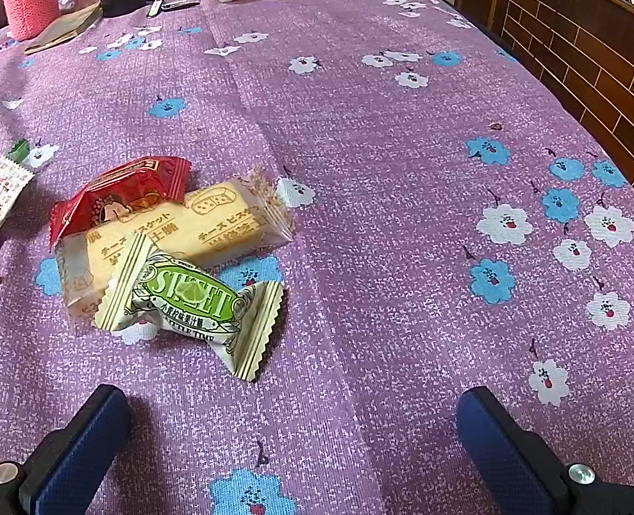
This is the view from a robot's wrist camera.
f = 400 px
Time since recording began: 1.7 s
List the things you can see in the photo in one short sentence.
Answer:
There are a few wrapped snacks on a flowery cloth, gripper fingers at the bottom edge, and a pink object with some other items at the far end.
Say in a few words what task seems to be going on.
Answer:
picking up wrapped snacks
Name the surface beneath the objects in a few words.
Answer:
a purple floral cloth
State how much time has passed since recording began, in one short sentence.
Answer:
1.7 s have passed since recording began.
The green-and-white sweet packet seen at (190, 299) vs the red packet seen at (119, 200): is the first one farther from the camera? (yes/no)
Answer:
no
